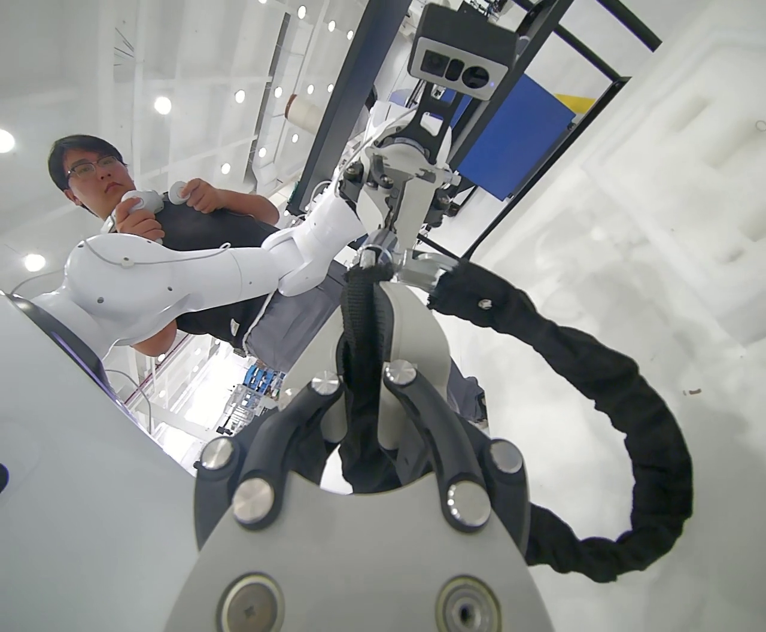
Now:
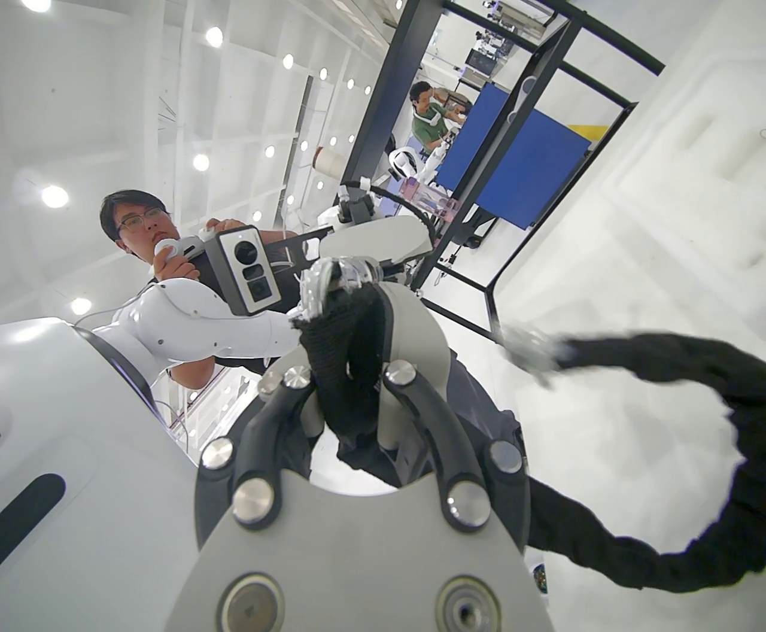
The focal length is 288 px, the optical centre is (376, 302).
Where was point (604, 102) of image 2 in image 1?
[594, 73]
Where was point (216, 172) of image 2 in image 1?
[179, 116]
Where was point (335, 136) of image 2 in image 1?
[312, 83]
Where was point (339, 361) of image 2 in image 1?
moved
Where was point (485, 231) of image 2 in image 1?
[463, 199]
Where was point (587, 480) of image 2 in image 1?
[546, 456]
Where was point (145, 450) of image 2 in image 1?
[94, 432]
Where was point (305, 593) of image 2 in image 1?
on the gripper
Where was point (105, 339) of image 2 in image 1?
[47, 311]
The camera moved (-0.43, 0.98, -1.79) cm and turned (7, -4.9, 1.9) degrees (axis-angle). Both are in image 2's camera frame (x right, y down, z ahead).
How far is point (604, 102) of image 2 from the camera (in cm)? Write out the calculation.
Match in image 1: (594, 73)
Lens distortion: too large to triangulate
Estimated depth ~ 183.2 cm
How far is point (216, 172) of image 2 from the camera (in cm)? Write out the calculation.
Match in image 1: (179, 116)
Lens distortion: too large to triangulate
Estimated depth ~ 436.7 cm
